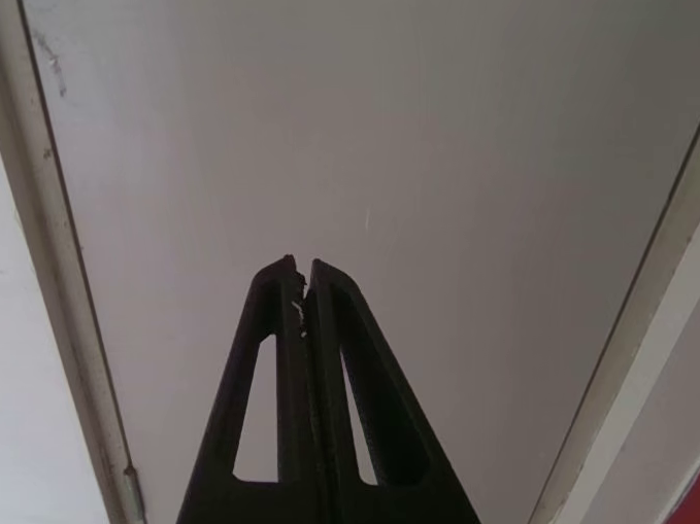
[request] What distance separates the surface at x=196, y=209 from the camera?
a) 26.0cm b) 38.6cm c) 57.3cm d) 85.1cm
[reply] c
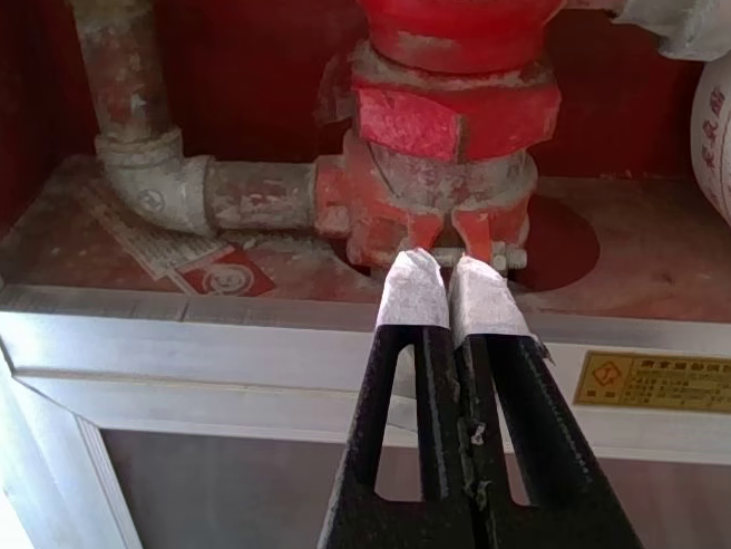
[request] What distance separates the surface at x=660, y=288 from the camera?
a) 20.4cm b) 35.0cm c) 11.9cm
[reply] b
